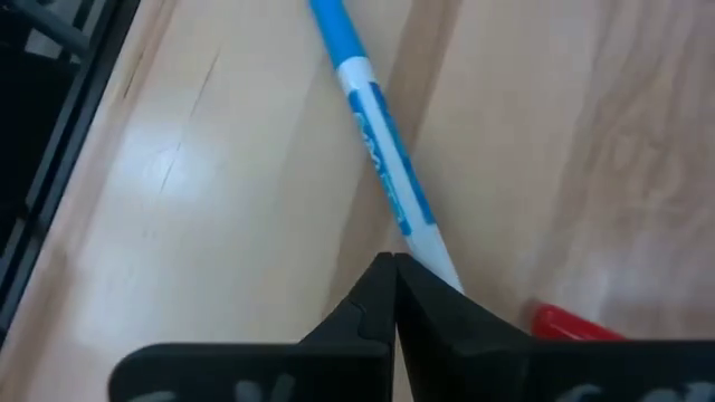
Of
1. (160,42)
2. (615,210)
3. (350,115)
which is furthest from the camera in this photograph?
(160,42)

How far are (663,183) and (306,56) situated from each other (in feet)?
0.365

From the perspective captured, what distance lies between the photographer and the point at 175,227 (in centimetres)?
12.9

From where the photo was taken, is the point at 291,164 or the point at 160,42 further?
the point at 160,42

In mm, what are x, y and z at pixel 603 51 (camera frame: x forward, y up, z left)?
(100, 42, -69)

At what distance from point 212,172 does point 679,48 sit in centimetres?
14.4

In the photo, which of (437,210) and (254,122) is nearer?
(437,210)

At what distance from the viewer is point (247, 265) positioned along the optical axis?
119mm

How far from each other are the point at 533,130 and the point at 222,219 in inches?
4.01

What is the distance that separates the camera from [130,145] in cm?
14.0

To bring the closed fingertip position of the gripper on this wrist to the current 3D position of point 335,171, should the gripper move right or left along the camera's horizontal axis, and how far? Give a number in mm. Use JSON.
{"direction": "left", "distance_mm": 18}

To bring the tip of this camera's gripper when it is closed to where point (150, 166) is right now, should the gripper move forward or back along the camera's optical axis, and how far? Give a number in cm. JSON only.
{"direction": "forward", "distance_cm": 2.7}

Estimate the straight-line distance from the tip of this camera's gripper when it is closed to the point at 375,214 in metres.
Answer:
0.016

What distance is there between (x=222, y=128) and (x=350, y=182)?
5.3 centimetres

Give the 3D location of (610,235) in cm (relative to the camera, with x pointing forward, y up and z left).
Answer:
(9.3, -0.8, -6.6)

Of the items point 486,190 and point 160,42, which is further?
point 160,42

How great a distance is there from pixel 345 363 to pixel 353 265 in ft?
0.245

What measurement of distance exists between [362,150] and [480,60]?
0.045 meters

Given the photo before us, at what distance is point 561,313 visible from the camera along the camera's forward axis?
0.300 feet

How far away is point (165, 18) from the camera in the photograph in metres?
0.145

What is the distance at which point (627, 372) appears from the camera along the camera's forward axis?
36 mm

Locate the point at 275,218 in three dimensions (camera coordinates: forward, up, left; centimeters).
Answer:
(11.9, -0.5, 2.7)

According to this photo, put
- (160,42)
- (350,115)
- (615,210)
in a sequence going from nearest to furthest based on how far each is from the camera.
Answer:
(615,210), (350,115), (160,42)

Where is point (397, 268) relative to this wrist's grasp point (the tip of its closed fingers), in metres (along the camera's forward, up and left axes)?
(-0.016, 0.002, 0.001)

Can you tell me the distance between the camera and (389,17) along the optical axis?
119 millimetres

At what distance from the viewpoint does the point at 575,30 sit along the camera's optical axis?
0.339ft

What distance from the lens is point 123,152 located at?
0.461 feet
